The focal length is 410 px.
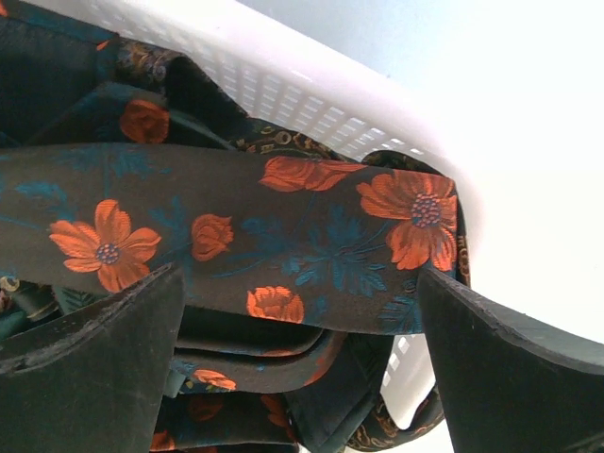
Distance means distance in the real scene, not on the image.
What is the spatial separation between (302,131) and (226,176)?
77 mm

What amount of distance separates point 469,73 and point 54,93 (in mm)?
247

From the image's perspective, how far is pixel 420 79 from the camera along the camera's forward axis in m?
0.274

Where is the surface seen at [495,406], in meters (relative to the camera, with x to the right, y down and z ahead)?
(0.042, 0.039, 0.088)

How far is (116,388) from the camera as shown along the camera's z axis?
95 mm

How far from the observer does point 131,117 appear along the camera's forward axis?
0.168 metres

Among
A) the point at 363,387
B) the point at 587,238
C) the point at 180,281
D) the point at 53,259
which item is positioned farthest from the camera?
the point at 587,238

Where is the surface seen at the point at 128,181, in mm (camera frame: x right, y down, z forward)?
(-66, -17, 154)

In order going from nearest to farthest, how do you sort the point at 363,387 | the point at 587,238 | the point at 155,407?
the point at 155,407, the point at 363,387, the point at 587,238

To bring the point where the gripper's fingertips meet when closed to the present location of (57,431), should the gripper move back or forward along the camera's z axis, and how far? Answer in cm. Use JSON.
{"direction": "back", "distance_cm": 7.6}

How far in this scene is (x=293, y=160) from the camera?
0.492 ft

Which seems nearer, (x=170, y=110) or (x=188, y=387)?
(x=170, y=110)

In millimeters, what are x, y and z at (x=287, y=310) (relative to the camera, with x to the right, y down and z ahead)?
(-6, 32, 157)

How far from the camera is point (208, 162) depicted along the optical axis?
153 mm

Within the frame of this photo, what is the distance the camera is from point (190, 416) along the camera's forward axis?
225 mm

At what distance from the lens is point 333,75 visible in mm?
165

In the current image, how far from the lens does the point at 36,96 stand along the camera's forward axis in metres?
0.163

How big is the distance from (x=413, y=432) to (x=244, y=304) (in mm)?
102

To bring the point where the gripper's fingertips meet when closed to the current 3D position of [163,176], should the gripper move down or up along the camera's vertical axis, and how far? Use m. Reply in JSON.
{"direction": "up", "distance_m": 0.037}

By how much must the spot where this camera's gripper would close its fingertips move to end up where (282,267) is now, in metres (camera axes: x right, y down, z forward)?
(-0.006, -0.003, 0.004)

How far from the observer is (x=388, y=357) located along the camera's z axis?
0.662 ft

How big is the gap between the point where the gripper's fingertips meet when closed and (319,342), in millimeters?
39

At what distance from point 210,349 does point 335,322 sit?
0.056 m

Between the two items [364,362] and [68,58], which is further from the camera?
[364,362]

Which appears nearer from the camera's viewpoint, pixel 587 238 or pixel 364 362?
pixel 364 362

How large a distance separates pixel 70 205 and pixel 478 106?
257 millimetres
